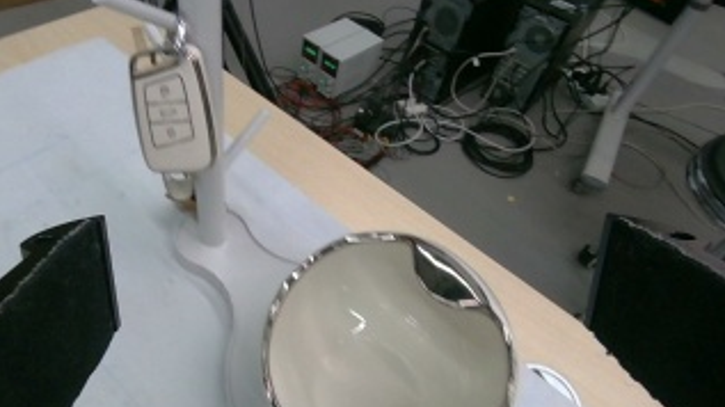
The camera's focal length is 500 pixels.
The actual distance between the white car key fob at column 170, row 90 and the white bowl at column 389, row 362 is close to 8 inches.
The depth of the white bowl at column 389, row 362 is 12 inches.
